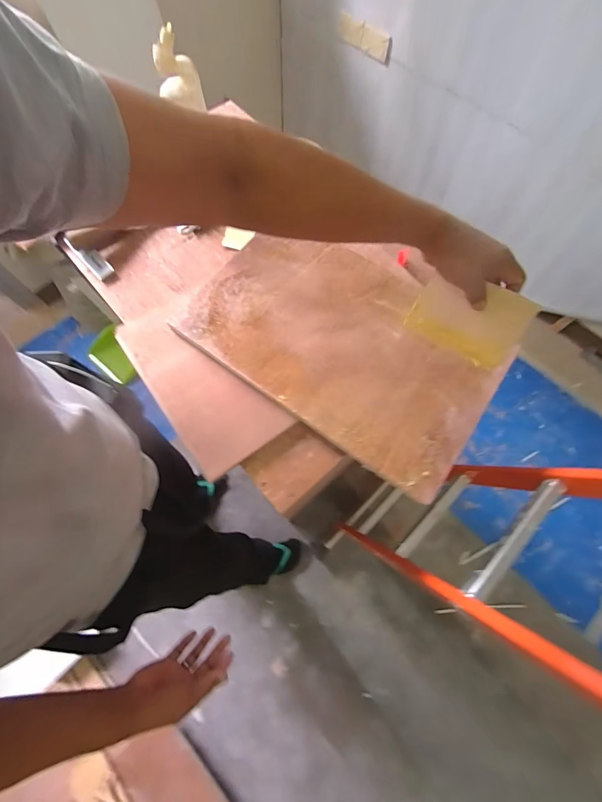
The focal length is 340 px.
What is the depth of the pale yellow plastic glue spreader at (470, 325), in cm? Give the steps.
Edge pixels: (421, 289), (520, 342)
True span ≈ 16.1 cm
Apparent span = √((520 − 421)² + (342 − 289)²) = 112 px
Depth = focal length × true span ÷ apparent span = 340 × 16.1 ÷ 112 = 48.9 cm
